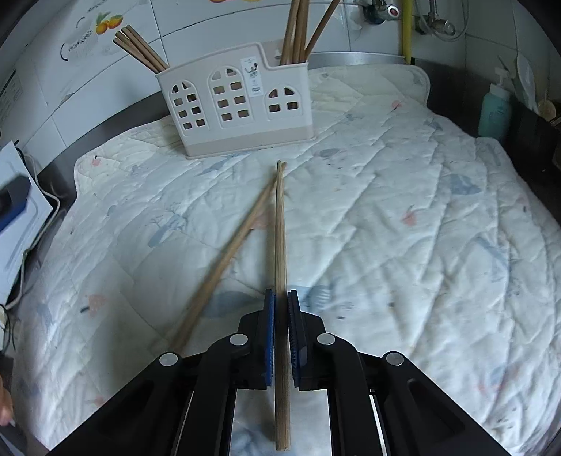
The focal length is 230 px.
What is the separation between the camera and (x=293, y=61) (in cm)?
20.9

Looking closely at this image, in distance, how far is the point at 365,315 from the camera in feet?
0.382

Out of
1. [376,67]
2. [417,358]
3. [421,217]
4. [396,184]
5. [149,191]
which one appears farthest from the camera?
[376,67]

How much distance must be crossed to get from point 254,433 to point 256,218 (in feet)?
0.514

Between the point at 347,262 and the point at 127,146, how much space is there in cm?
44.0

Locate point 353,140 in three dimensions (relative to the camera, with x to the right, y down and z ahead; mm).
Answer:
(94, -113, 264)

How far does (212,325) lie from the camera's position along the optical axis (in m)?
0.126

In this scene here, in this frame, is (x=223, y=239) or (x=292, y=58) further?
(x=292, y=58)

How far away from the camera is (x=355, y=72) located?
312 mm

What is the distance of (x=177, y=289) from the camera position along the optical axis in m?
0.149

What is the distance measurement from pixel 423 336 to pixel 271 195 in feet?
0.548

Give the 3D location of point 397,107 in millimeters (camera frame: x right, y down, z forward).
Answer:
(225, -236, 346)

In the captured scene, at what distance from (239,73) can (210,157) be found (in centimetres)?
12.4

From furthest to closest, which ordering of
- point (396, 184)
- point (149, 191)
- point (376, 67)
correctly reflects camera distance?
point (376, 67) → point (149, 191) → point (396, 184)

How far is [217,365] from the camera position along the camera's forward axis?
5.9 centimetres

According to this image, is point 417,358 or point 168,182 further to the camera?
point 168,182

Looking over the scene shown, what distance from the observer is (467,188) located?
0.173 m

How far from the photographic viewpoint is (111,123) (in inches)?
12.58

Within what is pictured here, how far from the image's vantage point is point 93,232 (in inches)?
9.03

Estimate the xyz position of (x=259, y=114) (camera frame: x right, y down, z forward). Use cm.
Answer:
(-2.5, -14.1, 25.4)

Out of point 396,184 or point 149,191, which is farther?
point 149,191

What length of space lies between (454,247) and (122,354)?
0.850 ft

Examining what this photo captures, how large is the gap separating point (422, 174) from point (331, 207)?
0.373 feet
